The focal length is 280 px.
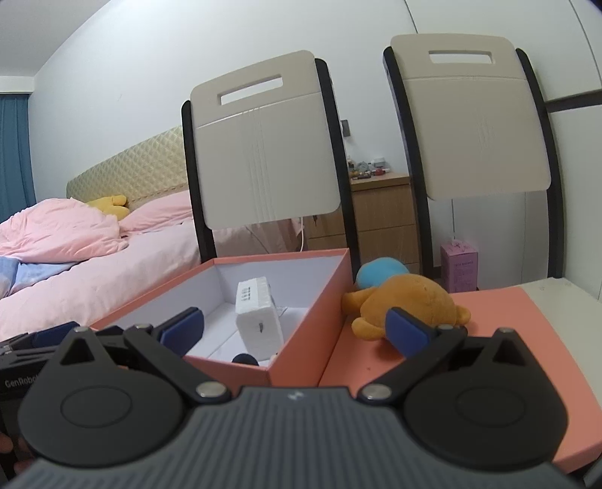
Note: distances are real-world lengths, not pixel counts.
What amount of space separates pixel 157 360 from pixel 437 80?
561mm

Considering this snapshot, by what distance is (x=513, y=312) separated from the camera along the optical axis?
0.972ft

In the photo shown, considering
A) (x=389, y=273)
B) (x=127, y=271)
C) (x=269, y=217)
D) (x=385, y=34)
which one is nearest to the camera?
(x=389, y=273)

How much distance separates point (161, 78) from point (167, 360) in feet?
6.16

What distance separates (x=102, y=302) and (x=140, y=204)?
1.33 m

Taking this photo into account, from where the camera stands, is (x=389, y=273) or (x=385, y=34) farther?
(x=385, y=34)

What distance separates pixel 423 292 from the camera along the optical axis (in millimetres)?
275

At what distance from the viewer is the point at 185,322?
0.11 meters

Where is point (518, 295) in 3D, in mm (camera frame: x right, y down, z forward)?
(355, 83, 330)

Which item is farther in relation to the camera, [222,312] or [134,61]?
[134,61]

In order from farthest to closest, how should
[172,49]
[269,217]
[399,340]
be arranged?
[172,49] > [269,217] > [399,340]

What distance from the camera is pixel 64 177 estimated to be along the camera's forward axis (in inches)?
70.60

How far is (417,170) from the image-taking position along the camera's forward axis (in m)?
0.44

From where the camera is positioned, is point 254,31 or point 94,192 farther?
point 94,192

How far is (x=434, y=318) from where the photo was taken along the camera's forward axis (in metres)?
0.26

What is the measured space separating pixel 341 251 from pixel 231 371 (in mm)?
326

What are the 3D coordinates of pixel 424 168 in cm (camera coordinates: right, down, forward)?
(22.8, -12.9, 43.8)

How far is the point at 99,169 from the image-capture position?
5.157 feet

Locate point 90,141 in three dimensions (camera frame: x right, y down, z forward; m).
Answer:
(-1.552, -0.779, 1.631)

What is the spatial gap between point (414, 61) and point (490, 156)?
224 millimetres

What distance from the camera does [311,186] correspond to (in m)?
0.51

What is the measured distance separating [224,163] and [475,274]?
1.04m

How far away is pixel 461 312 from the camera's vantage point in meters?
0.28
